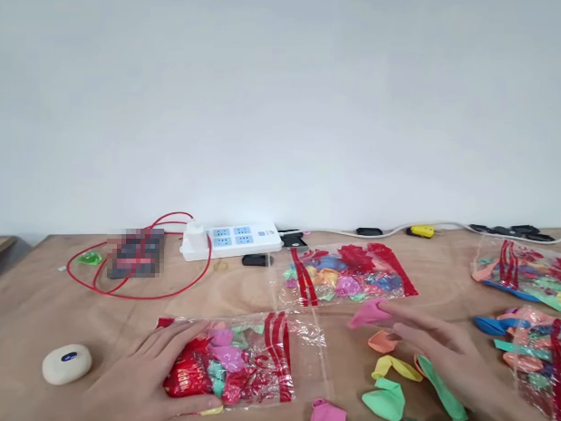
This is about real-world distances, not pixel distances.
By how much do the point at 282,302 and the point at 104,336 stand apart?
0.867 feet

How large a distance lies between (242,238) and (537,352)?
0.51 metres

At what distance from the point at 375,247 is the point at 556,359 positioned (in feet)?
1.03

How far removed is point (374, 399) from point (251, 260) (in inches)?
13.68

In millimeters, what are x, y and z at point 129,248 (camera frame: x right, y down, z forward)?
(-310, 109, 602)

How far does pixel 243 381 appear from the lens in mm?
295

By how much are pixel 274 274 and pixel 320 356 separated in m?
0.19

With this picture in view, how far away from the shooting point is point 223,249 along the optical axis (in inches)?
21.73

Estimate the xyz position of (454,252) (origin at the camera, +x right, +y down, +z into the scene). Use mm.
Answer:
(365, 118, 571)

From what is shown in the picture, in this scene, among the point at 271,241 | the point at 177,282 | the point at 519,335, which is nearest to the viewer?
the point at 519,335

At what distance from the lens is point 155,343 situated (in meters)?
0.34

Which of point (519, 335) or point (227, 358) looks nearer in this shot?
point (227, 358)

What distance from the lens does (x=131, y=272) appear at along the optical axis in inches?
20.20

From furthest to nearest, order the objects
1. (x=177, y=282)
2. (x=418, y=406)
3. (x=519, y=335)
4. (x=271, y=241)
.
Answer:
(x=271, y=241), (x=177, y=282), (x=519, y=335), (x=418, y=406)

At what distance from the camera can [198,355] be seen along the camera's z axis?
1.066 ft

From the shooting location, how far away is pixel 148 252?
0.58 m

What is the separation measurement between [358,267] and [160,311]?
0.33 meters

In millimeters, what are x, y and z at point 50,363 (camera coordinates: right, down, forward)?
(-285, 251, 338)

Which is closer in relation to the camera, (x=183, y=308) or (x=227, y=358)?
(x=227, y=358)

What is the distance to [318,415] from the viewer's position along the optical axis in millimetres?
270

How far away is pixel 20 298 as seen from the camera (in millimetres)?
478

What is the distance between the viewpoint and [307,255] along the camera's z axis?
0.51 m
